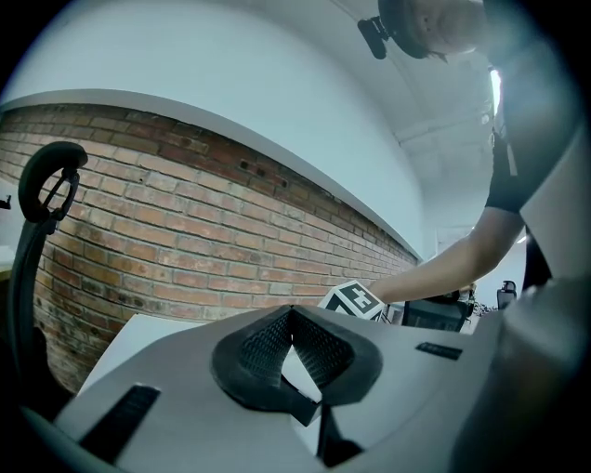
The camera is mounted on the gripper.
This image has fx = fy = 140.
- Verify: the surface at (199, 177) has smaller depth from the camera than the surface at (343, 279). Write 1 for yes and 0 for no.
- 1
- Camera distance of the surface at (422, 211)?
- 2099 mm
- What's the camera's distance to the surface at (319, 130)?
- 563 mm
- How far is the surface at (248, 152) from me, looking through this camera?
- 516 mm
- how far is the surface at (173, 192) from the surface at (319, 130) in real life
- 657 mm
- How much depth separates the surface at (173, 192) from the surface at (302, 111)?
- 141 mm
